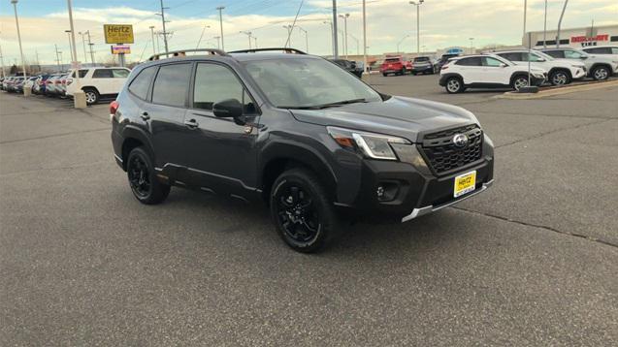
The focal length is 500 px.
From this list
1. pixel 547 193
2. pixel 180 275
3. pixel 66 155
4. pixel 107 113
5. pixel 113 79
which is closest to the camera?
pixel 180 275

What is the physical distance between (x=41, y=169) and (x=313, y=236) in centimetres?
686

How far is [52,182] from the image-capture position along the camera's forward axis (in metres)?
7.71

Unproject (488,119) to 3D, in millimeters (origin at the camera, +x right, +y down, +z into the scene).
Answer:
(4462, -1338, 12480)

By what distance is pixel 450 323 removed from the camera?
3.11 meters

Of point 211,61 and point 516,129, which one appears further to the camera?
point 516,129

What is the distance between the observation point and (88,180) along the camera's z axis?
7706mm

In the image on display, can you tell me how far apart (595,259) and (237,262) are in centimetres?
285

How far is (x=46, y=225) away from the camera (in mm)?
5511

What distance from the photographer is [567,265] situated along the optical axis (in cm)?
382

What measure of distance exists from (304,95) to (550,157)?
483 centimetres

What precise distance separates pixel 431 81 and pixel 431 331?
103 feet

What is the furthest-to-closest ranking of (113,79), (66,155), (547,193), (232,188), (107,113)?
(113,79) > (107,113) > (66,155) > (547,193) > (232,188)

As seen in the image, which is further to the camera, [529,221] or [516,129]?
[516,129]

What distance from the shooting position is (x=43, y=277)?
13.5 ft

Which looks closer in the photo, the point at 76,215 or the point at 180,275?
the point at 180,275

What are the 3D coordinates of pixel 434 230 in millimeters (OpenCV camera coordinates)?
(1176, 533, 4718)

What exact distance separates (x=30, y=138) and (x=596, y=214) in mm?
13840

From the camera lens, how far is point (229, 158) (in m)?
4.70

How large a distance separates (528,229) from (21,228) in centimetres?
521

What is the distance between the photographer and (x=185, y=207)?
5955mm

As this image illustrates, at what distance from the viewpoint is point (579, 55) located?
23.5 m

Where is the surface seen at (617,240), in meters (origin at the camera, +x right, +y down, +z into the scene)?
(2.60, 0.57, 4.24)
